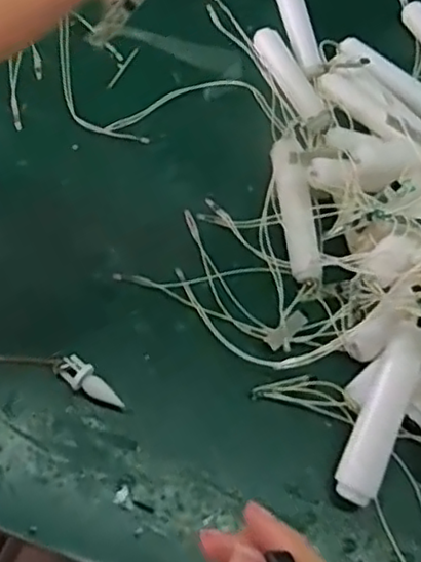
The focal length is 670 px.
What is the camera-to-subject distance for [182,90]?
1.517 ft

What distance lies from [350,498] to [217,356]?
0.091 meters

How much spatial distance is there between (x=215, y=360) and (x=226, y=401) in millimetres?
22

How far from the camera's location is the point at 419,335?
0.358 meters

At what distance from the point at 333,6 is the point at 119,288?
0.308 metres

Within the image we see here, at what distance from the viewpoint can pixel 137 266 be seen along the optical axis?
0.399 m

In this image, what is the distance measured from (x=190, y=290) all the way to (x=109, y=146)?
0.116 metres

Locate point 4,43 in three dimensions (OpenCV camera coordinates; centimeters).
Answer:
(-7.0, -8.0, 21.2)

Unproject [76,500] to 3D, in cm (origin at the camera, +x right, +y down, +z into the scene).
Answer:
(-6.7, 10.3, 34.5)

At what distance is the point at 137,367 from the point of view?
0.376m

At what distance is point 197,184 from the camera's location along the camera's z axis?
0.431 m

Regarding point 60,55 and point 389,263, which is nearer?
point 389,263

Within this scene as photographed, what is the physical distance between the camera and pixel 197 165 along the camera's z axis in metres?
0.437

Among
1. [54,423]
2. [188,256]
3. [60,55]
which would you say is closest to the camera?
[54,423]

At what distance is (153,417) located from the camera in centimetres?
36.8

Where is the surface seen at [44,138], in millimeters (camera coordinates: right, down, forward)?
(-111, -96, 433)

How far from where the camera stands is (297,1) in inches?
19.83

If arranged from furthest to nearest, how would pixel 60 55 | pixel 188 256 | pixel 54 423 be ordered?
1. pixel 60 55
2. pixel 188 256
3. pixel 54 423

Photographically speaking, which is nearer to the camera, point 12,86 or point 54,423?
point 54,423

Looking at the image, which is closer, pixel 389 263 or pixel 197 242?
pixel 389 263

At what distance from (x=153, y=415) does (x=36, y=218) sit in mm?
136

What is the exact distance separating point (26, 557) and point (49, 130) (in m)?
0.373

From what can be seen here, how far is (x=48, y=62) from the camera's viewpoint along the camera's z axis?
0.461m
